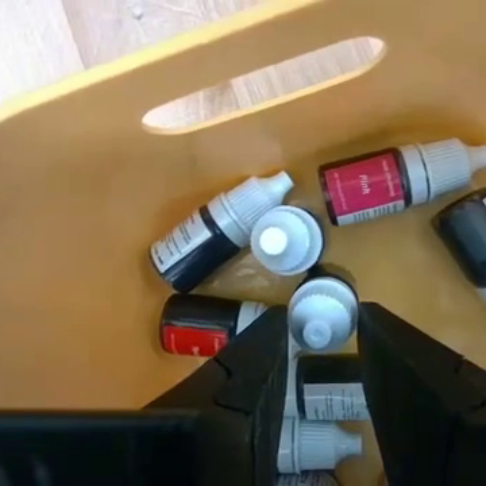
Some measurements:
In image space from the wrist cam, does the gripper go up or down toward the red label located at x=362, y=182?
Answer: up
Across and up/down, how far is the white-capped bottle located at x=204, y=242 from where the TCP is pointing? Roughly is fine.
Answer: left: 3 centimeters and up: 1 centimeter
Is the red label located at x=362, y=182 right of the gripper or left of it?
Answer: right
